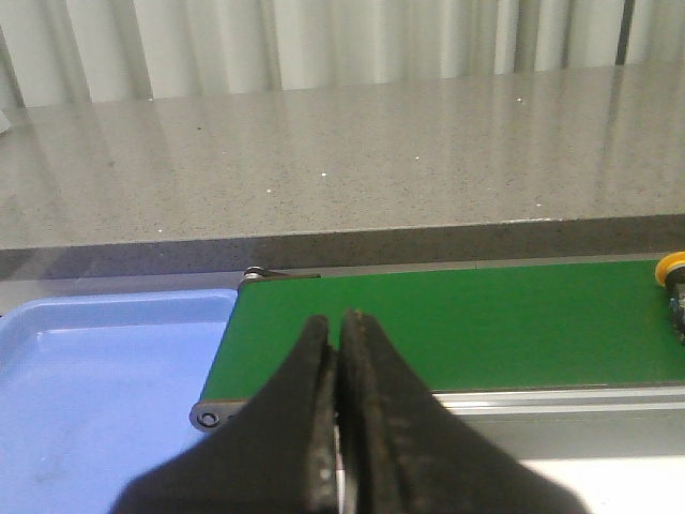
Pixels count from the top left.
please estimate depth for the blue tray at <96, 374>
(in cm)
51cm.
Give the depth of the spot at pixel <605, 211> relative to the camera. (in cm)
51cm.
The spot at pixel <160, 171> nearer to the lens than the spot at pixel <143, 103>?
Yes.
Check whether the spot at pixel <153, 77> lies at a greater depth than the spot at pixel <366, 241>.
Yes.
